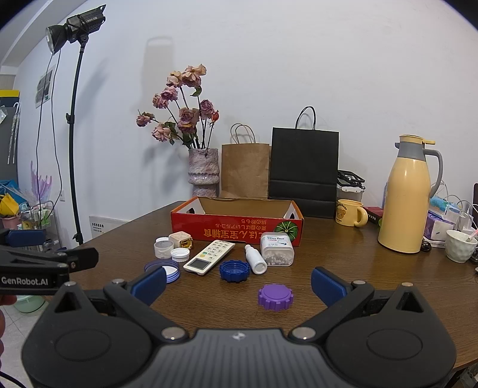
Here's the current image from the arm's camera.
How wide is the small jar at 276,245, so I know how far to open the claw? (Unit: meters)
Probably around 0.065 m.
Depth estimate for the black paper bag at 304,156, please. (Unit: meters)
0.780 m.
Range to the red box at 243,220? (Unit: meters)
It's roughly 0.534 m from the lens.
